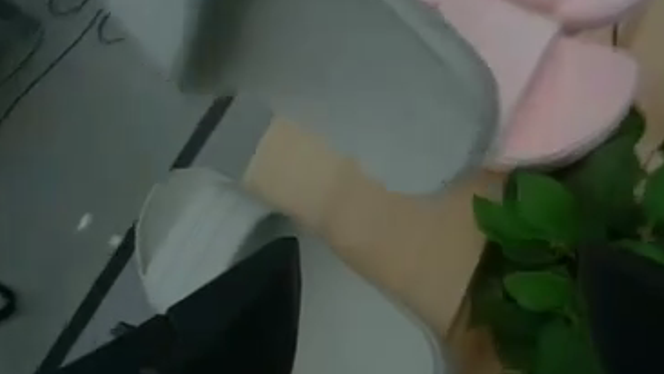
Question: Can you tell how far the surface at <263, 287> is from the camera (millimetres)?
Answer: 85 millimeters

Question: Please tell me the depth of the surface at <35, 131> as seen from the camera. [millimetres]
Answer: 2293 millimeters

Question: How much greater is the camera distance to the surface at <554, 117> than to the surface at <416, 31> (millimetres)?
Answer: 117 millimeters

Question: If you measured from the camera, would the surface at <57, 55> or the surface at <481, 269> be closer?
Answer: the surface at <481, 269>

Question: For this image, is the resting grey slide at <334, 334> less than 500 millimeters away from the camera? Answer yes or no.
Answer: yes

